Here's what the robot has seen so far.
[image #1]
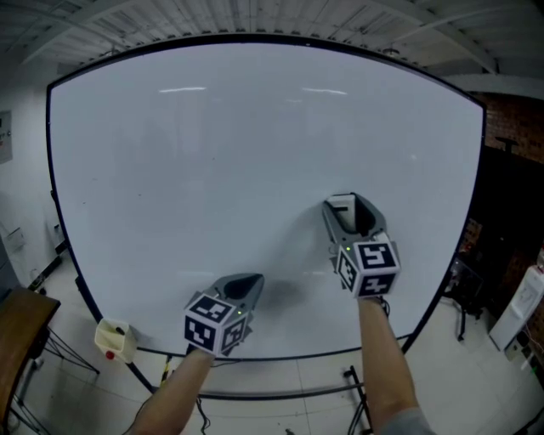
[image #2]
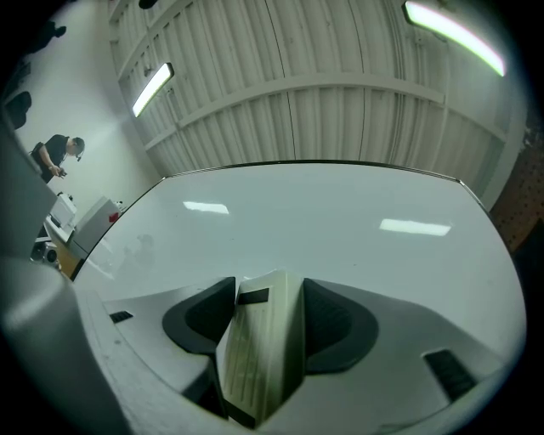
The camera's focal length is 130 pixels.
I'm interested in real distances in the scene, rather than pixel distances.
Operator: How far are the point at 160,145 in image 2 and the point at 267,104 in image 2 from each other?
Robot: approx. 7.6 feet
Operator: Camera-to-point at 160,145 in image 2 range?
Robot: approx. 6.3 feet
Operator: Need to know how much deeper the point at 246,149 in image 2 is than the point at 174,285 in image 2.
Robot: approx. 4.7 feet
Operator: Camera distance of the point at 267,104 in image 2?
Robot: approx. 3.6 feet
